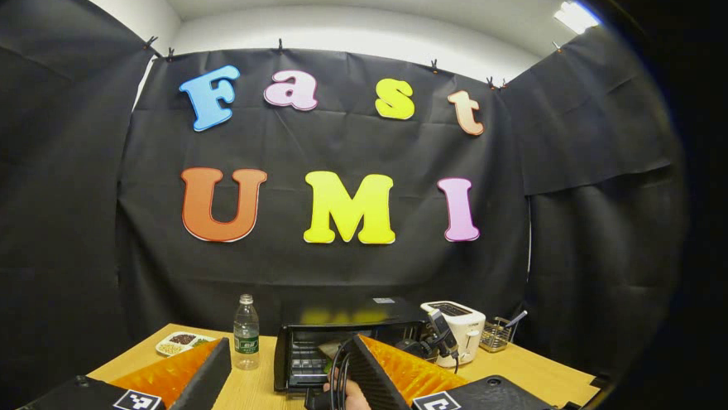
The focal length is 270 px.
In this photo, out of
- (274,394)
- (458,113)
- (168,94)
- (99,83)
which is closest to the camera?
(274,394)

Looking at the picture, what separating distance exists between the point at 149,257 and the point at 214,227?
277 mm

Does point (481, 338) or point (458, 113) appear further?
point (458, 113)

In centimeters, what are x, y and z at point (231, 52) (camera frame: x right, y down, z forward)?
(-54.7, -83.8, 93.1)

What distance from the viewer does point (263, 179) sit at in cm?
87.6

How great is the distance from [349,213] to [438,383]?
856 millimetres

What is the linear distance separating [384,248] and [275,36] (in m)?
1.29

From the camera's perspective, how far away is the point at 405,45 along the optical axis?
4.161ft

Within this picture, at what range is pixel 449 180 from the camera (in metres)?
1.04

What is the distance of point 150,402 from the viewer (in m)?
0.04

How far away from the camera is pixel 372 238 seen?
936 mm

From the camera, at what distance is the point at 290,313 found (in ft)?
1.54

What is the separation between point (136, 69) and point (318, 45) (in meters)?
0.88

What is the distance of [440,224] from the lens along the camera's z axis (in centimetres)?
99.7

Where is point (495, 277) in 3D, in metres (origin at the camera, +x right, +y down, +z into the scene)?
(0.576, 0.315, 0.980)

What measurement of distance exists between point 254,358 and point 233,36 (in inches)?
61.83

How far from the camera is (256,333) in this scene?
48.6 centimetres

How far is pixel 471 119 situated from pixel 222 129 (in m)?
1.10

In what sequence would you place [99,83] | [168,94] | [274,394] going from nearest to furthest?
[274,394], [99,83], [168,94]

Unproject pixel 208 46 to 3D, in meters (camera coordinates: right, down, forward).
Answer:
(-0.698, -0.952, 0.940)

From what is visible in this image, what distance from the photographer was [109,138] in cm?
56.9

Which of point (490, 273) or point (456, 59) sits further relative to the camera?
point (456, 59)
